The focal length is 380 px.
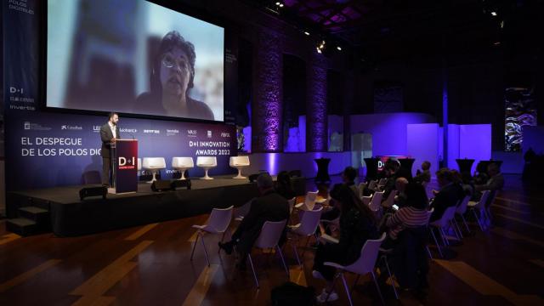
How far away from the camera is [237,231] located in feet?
13.5

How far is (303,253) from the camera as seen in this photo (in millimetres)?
5105

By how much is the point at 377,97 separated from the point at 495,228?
45.7 feet

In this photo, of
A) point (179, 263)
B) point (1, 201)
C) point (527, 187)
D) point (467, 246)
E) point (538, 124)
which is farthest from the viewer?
point (538, 124)

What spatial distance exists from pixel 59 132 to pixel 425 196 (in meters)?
6.99

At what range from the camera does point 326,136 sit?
55.3 feet

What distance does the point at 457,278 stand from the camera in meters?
4.16

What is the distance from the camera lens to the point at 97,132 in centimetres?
823

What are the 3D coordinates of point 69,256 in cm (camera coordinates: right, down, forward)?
(-256, 130, 486)

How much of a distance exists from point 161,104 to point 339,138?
10.5 meters

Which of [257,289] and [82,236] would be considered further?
[82,236]

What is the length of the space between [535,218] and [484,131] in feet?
27.6

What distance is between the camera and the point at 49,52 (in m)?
7.34

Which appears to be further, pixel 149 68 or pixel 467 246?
pixel 149 68

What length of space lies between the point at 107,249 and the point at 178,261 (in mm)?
1194

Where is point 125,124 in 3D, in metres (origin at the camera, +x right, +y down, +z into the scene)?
(-3.32, -0.65, 8.73)

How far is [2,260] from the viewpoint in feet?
15.3

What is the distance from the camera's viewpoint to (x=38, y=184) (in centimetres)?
740

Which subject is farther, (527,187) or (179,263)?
(527,187)

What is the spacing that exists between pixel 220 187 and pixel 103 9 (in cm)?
448

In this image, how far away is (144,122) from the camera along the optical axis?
30.0 feet

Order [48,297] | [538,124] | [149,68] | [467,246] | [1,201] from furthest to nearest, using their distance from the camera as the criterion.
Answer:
[538,124]
[149,68]
[1,201]
[467,246]
[48,297]

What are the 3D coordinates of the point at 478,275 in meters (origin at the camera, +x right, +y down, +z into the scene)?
(2.27, 1.35, 4.24)
